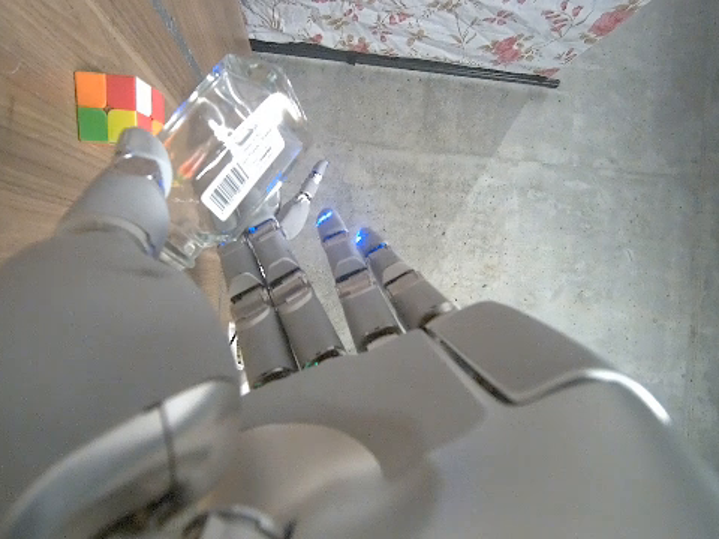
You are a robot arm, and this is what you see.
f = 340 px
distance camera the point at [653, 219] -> 114.9 cm
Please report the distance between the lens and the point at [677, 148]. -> 116.5 cm
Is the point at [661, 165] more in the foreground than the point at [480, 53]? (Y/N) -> N
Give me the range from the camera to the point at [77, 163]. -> 25.1 cm
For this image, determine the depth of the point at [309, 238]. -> 96.7 cm
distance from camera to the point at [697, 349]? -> 116.0 cm
